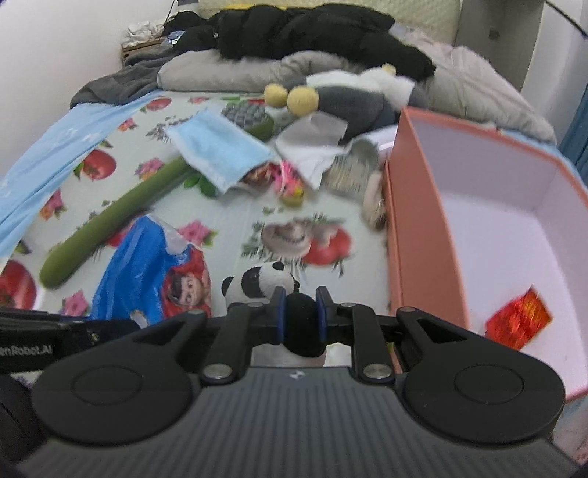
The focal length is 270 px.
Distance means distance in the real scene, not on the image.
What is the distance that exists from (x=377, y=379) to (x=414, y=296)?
161 millimetres

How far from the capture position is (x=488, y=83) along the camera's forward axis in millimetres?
733

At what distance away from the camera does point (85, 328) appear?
0.365ft

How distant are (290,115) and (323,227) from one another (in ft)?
0.952

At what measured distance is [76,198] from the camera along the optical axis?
0.311 m

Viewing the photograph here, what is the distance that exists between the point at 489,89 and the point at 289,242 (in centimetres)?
87.0

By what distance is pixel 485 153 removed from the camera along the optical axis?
31.9 cm

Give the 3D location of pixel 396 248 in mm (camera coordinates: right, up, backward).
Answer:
(99, -23, -264)

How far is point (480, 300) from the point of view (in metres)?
0.250

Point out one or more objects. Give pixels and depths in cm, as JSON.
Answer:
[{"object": "green foam tube", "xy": [113, 220], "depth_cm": 29.0}, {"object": "open orange box", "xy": [422, 228], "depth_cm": 20.3}, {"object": "red packet", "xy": [518, 318], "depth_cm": 21.5}, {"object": "blue face mask", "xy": [216, 150], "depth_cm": 36.3}, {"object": "pink toy", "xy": [288, 180], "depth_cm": 34.5}, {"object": "small panda plush", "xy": [262, 281], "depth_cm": 15.6}]

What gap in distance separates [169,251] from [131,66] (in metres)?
0.970

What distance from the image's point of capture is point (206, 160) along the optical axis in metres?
0.349

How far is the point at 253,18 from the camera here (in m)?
0.568

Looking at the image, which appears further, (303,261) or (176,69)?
(176,69)

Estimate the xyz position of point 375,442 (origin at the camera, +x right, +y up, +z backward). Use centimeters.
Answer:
(1.3, -3.8, -3.5)

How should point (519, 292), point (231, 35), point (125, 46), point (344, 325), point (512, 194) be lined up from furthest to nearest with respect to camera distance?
point (125, 46)
point (231, 35)
point (512, 194)
point (519, 292)
point (344, 325)

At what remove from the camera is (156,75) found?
0.659 meters

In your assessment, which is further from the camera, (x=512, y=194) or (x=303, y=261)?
(x=512, y=194)
